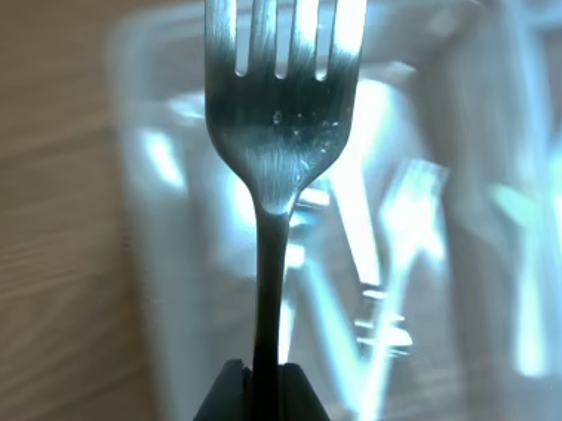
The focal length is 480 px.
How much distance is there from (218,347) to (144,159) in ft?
0.432

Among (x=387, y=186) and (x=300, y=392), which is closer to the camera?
(x=300, y=392)

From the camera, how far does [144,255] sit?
0.309m

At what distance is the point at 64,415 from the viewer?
0.302 m

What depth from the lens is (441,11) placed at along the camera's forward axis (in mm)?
287

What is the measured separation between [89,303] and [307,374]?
0.149 meters

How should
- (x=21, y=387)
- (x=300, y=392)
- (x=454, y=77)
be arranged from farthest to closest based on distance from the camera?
(x=454, y=77) → (x=21, y=387) → (x=300, y=392)

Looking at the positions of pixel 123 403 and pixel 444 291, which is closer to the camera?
pixel 123 403

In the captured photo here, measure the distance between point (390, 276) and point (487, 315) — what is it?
72 millimetres

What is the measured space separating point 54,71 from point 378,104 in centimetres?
21.4

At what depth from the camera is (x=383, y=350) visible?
322 mm

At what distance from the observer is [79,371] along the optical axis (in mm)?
304

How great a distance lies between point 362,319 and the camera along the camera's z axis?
12.65 inches

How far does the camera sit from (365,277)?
32.2cm

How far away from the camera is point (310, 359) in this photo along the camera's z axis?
12.51 inches

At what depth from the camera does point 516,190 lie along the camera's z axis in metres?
0.332

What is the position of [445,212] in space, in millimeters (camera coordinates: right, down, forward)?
(111, 2, 328)

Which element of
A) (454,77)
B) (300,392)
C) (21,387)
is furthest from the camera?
(454,77)

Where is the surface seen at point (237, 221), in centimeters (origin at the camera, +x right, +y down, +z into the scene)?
(-2.8, 0.7, 31.5)

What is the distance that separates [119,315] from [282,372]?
0.248 m

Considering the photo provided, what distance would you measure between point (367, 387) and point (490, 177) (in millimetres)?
164

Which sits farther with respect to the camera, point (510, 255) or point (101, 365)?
point (510, 255)

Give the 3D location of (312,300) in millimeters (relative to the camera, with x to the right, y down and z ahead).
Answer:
(20, 59, 318)
